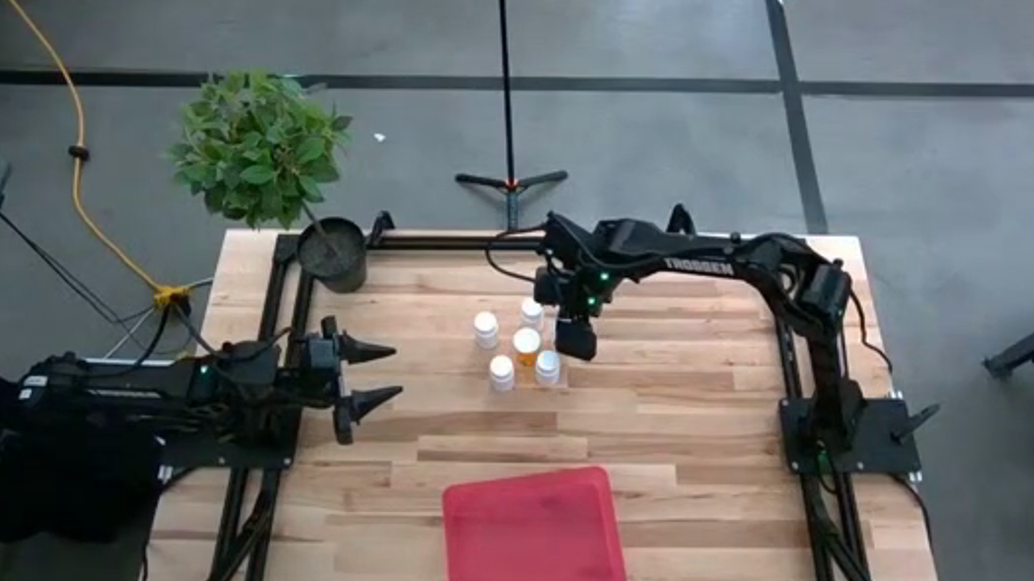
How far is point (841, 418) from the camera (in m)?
0.89
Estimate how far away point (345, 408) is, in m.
0.83
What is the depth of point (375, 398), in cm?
86.3
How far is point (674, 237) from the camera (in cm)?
80.2
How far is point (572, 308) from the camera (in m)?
0.97
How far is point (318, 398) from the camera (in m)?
0.85
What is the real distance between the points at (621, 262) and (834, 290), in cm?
25.6
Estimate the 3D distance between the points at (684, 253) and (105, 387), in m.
0.76
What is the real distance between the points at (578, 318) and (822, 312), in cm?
36.1
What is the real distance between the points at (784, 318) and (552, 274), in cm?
35.1
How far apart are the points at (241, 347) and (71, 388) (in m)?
0.25
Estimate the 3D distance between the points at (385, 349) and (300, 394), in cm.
13.3
